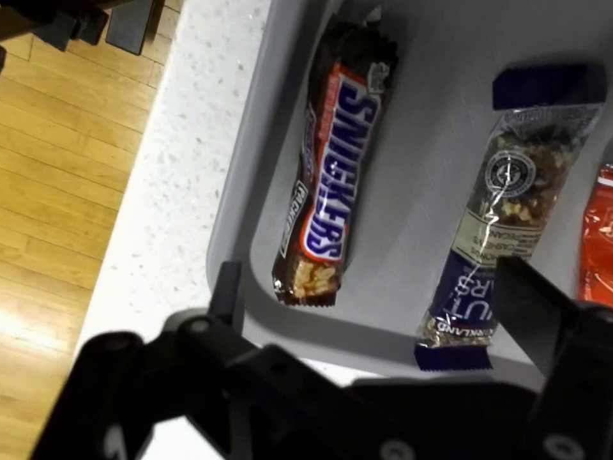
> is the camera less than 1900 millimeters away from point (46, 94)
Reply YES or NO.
YES
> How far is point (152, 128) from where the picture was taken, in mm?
201 millimeters
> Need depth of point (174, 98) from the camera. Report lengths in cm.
19.5 centimeters
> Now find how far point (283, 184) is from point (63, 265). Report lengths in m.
1.308 meters
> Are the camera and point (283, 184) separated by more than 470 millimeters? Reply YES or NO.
NO
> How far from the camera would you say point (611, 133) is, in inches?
8.2 inches
